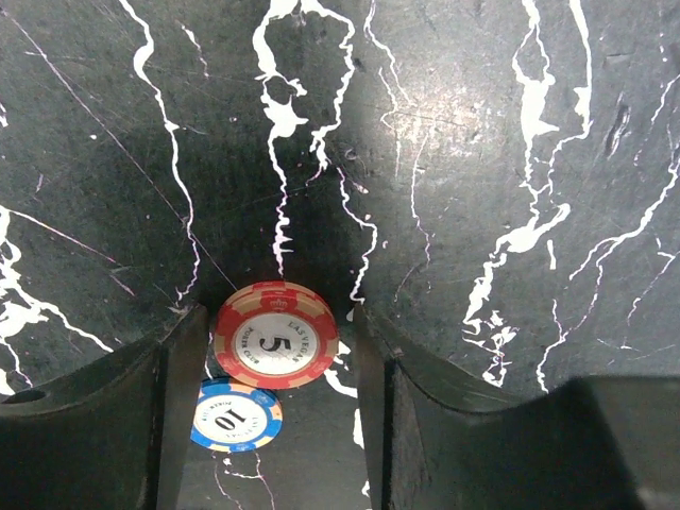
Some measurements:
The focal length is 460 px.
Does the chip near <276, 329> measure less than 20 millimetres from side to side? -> nope
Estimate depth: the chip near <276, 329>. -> about 142 millimetres
